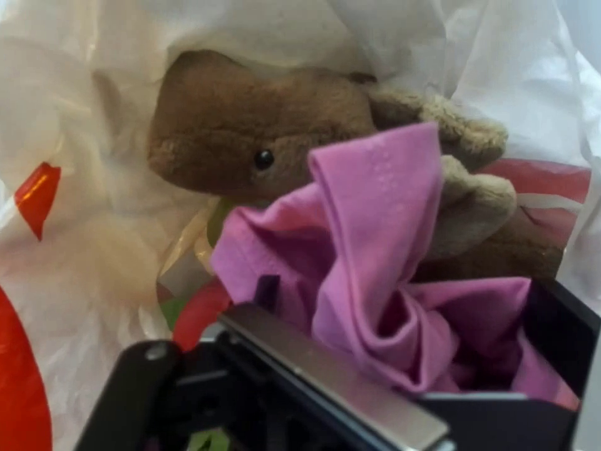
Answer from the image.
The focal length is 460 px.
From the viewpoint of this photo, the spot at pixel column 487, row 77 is 18.9 centimetres away.
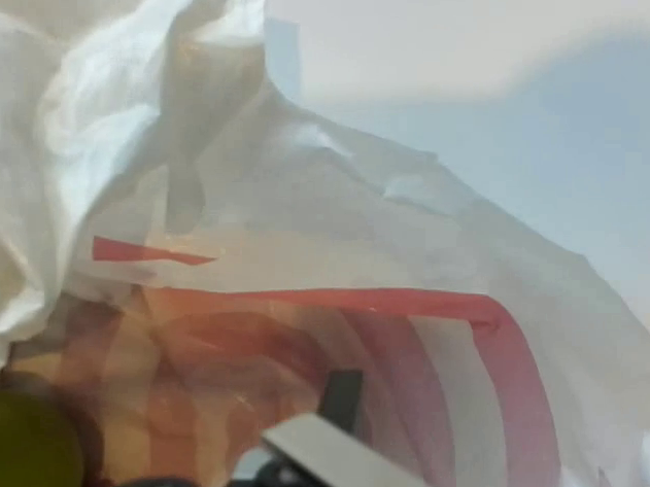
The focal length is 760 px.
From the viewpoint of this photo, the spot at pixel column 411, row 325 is 30.3 centimetres away.
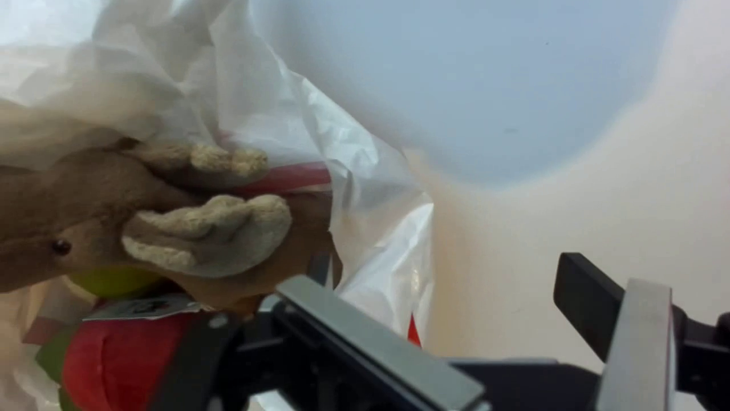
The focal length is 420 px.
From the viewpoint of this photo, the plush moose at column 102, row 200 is 16.2 centimetres away.
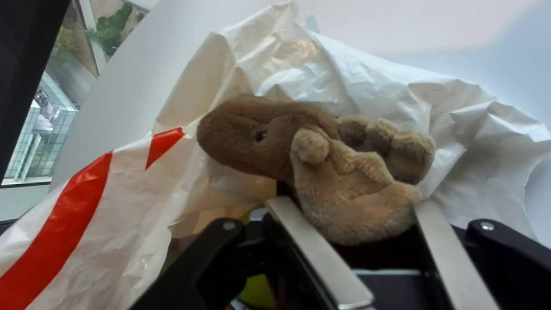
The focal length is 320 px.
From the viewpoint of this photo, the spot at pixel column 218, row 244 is 10.1 centimetres away.
